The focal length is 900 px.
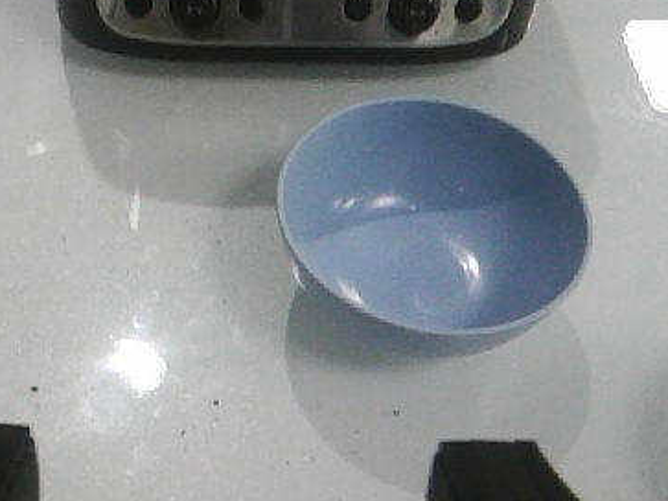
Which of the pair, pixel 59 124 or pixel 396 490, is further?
pixel 59 124

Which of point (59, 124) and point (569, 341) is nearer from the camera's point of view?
point (569, 341)

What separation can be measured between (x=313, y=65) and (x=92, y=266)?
7.31 inches

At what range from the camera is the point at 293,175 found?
1.329 ft

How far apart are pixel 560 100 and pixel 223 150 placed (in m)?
0.194

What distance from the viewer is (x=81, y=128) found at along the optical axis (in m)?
0.472

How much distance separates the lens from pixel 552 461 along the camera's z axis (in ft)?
1.272

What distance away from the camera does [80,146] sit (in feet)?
1.523

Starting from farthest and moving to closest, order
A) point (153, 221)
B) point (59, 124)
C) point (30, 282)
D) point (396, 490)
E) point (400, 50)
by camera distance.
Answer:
1. point (400, 50)
2. point (59, 124)
3. point (153, 221)
4. point (30, 282)
5. point (396, 490)

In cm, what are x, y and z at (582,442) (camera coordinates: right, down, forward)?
(10.5, 8.2, 39.4)

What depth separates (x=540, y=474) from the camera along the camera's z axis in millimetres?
105

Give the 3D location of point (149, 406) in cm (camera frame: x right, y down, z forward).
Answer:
(-7.8, 6.6, 37.8)

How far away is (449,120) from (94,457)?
224 mm

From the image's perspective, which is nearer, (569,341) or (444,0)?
(569,341)

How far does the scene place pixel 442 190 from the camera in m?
0.450

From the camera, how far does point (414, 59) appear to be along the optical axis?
1.686 ft

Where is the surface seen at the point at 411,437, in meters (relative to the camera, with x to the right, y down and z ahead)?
(0.033, 0.079, 0.385)

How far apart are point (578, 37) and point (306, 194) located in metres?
0.236

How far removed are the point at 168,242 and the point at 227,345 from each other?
0.065 metres

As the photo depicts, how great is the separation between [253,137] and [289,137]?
20 mm

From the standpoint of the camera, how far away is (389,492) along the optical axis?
368 millimetres

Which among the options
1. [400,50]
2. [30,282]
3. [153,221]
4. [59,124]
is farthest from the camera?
[400,50]

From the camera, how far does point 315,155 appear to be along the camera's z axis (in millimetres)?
419
